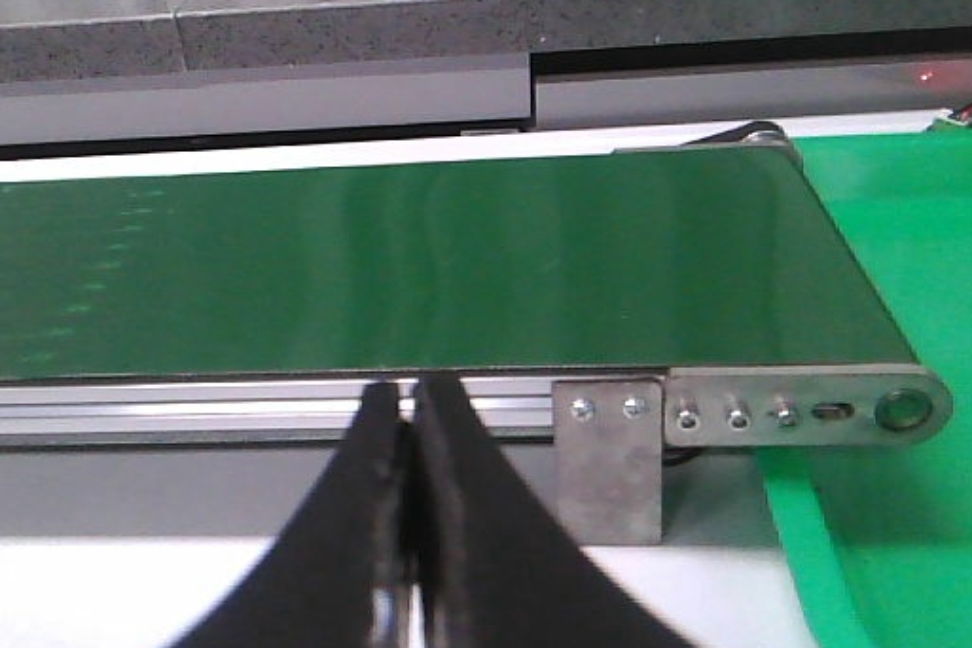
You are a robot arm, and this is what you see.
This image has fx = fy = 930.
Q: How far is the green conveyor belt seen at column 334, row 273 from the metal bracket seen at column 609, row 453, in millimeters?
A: I'd say 119 millimeters.
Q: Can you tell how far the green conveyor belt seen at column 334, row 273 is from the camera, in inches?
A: 14 inches.
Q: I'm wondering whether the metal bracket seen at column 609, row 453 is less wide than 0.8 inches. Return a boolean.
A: false
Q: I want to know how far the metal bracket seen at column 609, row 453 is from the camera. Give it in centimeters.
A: Somewhere near 30 centimeters.
